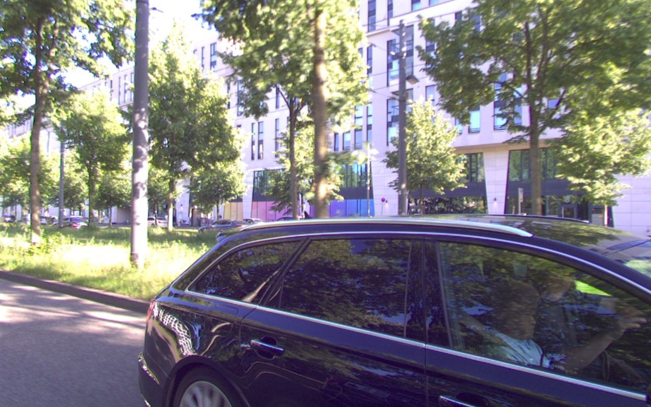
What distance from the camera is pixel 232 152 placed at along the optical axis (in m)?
27.9

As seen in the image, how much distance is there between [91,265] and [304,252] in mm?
8648

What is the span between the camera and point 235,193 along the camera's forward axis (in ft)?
139

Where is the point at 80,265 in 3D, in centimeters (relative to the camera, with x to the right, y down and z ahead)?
(-583, 144, 1121)

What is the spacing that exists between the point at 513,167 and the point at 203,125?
25.5 m

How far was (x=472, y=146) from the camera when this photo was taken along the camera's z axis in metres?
40.9

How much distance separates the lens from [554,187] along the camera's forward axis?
38923mm

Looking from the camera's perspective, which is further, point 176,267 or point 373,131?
point 373,131

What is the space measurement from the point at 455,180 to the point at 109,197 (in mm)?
41265

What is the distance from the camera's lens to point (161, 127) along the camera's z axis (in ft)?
89.6

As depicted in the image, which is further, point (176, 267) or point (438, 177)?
point (438, 177)

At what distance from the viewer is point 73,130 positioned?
33641mm

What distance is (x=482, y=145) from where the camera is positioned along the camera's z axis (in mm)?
40679

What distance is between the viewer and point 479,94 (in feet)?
58.5

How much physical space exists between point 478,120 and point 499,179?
5.09 meters

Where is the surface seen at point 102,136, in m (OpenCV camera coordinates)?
(-15.69, -4.59, 33.23)

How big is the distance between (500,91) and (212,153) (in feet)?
53.1

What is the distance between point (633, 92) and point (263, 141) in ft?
155

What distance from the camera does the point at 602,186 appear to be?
23.2 metres

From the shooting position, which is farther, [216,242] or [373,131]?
[373,131]

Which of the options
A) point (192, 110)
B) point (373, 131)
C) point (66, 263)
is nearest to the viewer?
point (66, 263)

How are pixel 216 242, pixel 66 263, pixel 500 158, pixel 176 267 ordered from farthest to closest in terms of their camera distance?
pixel 500 158 > pixel 216 242 > pixel 66 263 > pixel 176 267

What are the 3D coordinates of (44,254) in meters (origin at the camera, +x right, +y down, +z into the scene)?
(-6.88, 1.22, 11.46)
